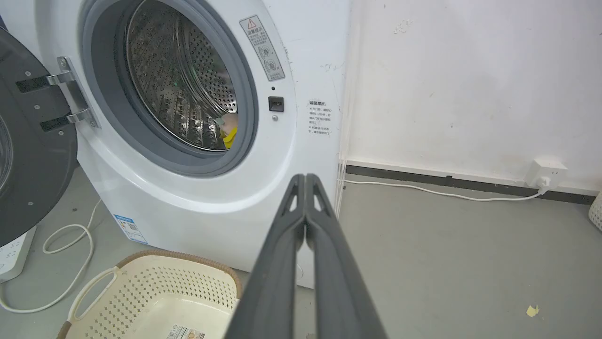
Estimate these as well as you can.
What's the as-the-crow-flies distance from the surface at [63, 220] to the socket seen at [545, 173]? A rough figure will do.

Roughly 1.72 m in a straight line.

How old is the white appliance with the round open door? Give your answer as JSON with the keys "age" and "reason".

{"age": null, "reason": "The age of the appliance can't be told from a photo."}

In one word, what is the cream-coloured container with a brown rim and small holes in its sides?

Basket

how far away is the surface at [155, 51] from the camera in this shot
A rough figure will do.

Roughly 0.51 m.

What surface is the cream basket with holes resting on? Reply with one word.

Floor

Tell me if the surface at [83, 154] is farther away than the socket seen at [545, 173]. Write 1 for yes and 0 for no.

0

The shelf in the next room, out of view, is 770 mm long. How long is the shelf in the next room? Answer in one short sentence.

The shelf in the next room is 770 mm long.

